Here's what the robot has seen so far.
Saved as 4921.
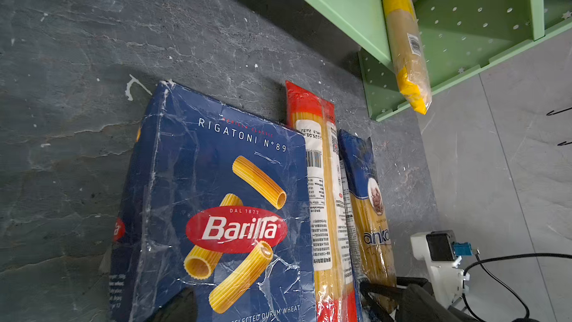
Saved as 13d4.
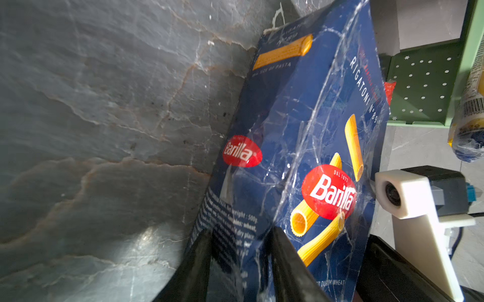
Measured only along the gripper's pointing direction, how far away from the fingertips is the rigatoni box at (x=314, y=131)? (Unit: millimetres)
23mm
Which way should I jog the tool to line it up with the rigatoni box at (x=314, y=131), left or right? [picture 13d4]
right
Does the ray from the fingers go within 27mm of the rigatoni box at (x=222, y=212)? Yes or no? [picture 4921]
no
